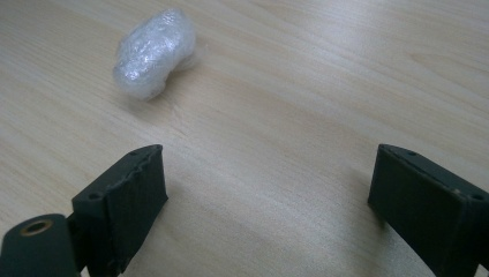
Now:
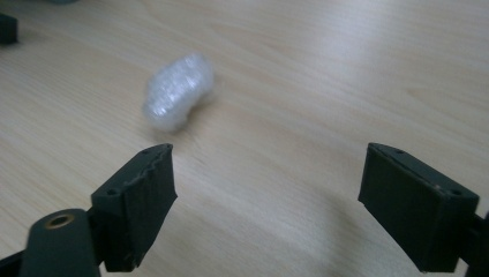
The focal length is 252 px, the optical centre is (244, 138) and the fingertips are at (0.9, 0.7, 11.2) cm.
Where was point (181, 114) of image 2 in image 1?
[158, 80]
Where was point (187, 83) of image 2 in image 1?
[164, 43]
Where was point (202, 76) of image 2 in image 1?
[182, 37]
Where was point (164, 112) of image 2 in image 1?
[137, 76]
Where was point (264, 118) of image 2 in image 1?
[252, 85]
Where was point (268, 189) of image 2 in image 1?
[254, 162]
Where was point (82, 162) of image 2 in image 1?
[48, 133]
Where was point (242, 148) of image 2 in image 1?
[227, 117]
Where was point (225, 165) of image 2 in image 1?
[207, 136]
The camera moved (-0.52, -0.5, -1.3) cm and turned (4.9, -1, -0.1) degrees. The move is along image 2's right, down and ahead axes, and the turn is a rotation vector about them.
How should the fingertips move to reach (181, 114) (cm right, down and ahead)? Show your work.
Match in image 1: (158, 80)
Lens distortion: small
With the camera's turn undone = (158, 80) rotated by (-4.9, 1, 0.1) degrees = (164, 102)
Parallax in x = 164 - 181 = -17 px
Pixels from centre = 164 - 244 = -80 px
Depth = (focal length * move right - pixels from centre * move ahead) / parallax = (252 * (-0.52) - (-80) * (-1.3)) / (-17) = (-131.04 - 104) / (-17) = -235.04 / (-17) = 13.8 cm
Right of the camera = (x - centre x) * depth / focal length = (181 - 244) * 13.8 / 252 = -3.5 cm
Down from the camera = (y - centre y) * depth / focal length = (114 - 138) * 13.8 / 252 = -1.3 cm
Offset = (right, down, depth) - fingertips = (-3.5, -1.3, 13.8) - (0.9, 0.7, 11.2) = (-4.4, -2.0, 2.6) cm
Would the fingertips close on that exact spot? no
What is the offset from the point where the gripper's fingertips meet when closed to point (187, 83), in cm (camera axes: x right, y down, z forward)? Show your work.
Match in image 1: (164, 43)
Lens distortion: small
With the camera's turn undone = (164, 43) rotated by (-4.9, 1, 0.1) degrees = (171, 67)
Parallax in x = 171 - 187 = -16 px
Pixels from centre = 171 - 244 = -73 px
Depth = (focal length * move right - pixels from centre * move ahead) / parallax = (252 * (-0.52) - (-73) * (-1.3)) / (-16) = (-131.04 - 94.9) / (-16) = -225.94 / (-16) = 14.1 cm
Right of the camera = (x - centre x) * depth / focal length = (187 - 244) * 14.1 / 252 = -3.2 cm
Down from the camera = (y - centre y) * depth / focal length = (83 - 138) * 14.1 / 252 = -3.1 cm
Offset = (right, down, depth) - fingertips = (-3.2, -3.1, 14.1) - (0.9, 0.7, 11.2) = (-4.1, -3.8, 2.9) cm
Would the fingertips close on that exact spot? no
